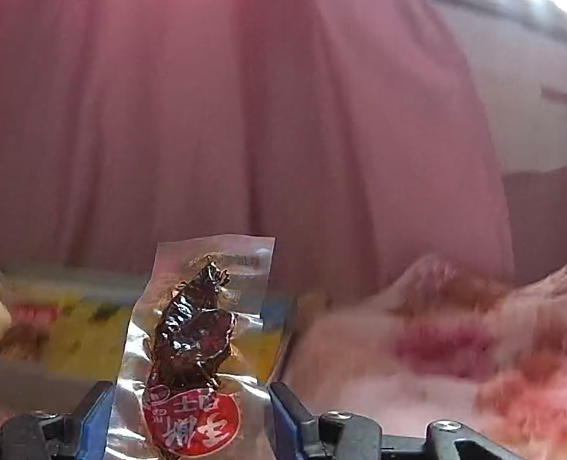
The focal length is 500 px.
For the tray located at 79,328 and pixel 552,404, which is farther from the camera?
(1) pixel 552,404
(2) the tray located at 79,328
2
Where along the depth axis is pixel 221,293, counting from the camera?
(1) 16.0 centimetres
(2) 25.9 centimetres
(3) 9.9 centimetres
1
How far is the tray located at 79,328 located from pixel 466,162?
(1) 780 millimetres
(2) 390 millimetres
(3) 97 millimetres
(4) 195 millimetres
2
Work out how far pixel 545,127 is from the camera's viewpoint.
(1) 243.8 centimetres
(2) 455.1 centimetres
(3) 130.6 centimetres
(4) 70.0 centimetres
4
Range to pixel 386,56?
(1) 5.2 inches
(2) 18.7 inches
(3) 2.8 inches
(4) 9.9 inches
2
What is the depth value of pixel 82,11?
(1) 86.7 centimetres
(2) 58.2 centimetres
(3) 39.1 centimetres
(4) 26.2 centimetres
2
